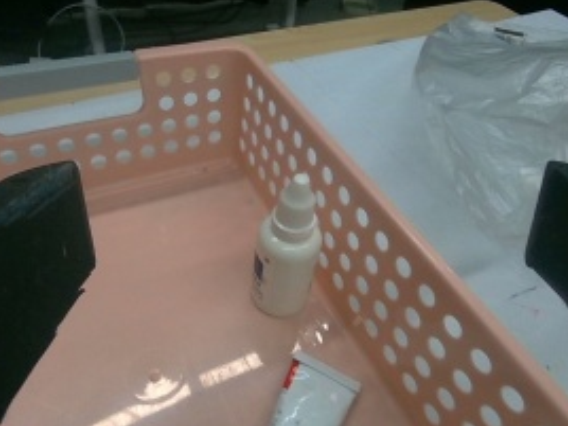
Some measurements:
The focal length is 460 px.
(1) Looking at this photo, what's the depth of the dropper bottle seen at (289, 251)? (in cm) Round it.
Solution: 21
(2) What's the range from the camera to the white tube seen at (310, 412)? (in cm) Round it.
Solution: 20
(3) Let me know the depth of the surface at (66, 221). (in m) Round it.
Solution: 0.08
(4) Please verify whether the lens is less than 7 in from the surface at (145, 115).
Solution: no
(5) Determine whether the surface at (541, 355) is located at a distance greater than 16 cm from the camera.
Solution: yes
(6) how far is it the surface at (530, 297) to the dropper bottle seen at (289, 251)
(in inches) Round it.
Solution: 6
